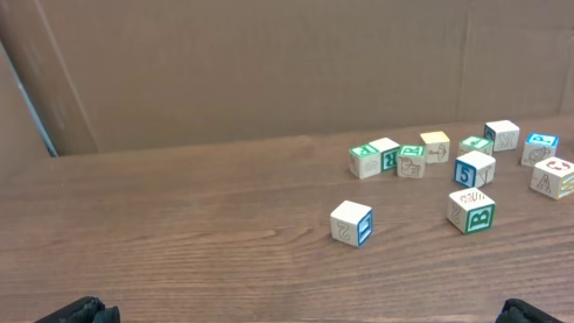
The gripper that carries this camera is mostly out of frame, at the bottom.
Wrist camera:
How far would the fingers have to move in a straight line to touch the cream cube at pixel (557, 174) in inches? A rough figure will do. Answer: Estimated at 16 inches.
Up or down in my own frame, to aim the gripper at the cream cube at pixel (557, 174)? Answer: You'd move down.
